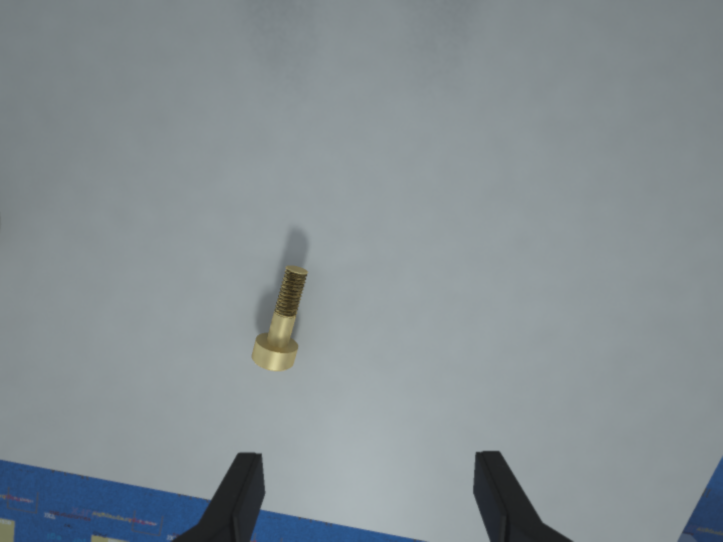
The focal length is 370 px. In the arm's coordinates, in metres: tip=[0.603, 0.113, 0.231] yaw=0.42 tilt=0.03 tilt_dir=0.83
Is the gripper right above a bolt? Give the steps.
Bolt: at (277, 341)
Spot straight below the gripper: (361, 324)
Offset right in the picture ≈ -0.058 m
Offset up in the picture ≈ -0.002 m
Picture right, in the arm's axes = (cos(yaw), sin(yaw)) = (cos(0.42), sin(0.42)) = (0.913, 0.408)
Picture up, in the arm's axes = (-sin(yaw), cos(yaw)) = (-0.408, 0.913)
Move = offset right × picture right + offset up × picture up = -0.058 × (0.913, 0.408) + (-0.002) × (-0.408, 0.913) = (-0.052, -0.025) m
Goal = tip + move = (0.603, 0.113) + (-0.052, -0.025) = (0.551, 0.088) m
Length of the move = √((-0.052)² + (-0.025)²) = 0.058 m
Lined up (within 0.02 m)? 0.058 ≥ 0.02, so no
